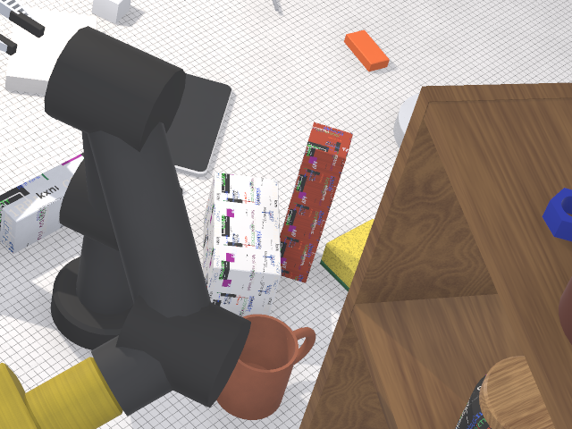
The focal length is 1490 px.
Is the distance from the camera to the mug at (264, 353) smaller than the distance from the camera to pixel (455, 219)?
no
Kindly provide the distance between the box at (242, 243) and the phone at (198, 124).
about 25 cm
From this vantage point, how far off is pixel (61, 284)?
about 148 cm
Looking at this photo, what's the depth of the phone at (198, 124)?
about 171 cm
